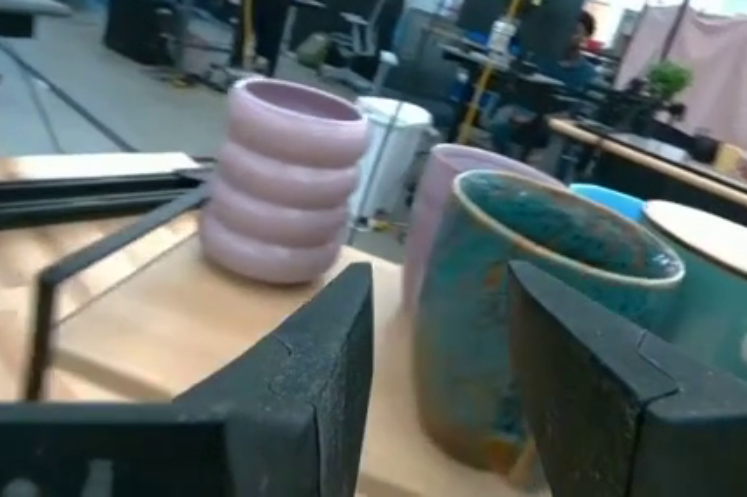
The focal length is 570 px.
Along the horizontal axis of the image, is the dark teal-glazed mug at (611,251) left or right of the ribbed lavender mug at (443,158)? right
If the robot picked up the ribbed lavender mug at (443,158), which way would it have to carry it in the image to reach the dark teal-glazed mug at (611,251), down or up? down
